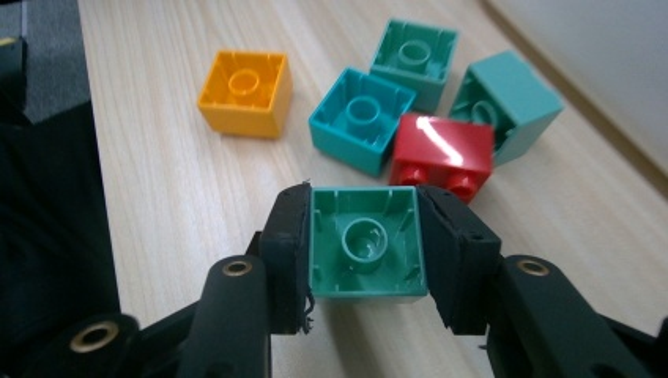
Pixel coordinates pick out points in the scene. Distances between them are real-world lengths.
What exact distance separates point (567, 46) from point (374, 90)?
3.32 inches

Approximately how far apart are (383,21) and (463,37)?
0.043m

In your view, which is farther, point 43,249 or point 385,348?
point 43,249

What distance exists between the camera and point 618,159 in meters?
0.142

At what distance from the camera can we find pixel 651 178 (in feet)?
0.451

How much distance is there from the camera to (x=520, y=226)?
0.433ft

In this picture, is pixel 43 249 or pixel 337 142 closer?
pixel 337 142

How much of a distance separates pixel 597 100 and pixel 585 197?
42 millimetres

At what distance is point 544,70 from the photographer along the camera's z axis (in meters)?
0.165

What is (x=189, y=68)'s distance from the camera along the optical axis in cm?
17.8

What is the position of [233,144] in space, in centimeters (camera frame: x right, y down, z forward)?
(-4.5, -2.1, 15.6)

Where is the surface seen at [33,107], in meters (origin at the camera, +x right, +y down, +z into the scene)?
(-0.885, -0.243, 1.005)

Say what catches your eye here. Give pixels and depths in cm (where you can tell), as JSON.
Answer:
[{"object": "red block", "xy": [443, 155], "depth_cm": 11.2}, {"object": "orange block", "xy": [243, 90], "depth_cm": 14.9}, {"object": "tabletop", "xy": [172, 181], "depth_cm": 14.9}, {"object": "green block", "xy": [366, 243]}, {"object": "teal block", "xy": [361, 118], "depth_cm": 14.2}]

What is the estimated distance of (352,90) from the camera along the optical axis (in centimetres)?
14.7

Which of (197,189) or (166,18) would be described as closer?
(197,189)

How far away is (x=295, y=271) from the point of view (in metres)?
0.074

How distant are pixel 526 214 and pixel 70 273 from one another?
0.236 meters

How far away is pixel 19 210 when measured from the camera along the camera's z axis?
0.693ft
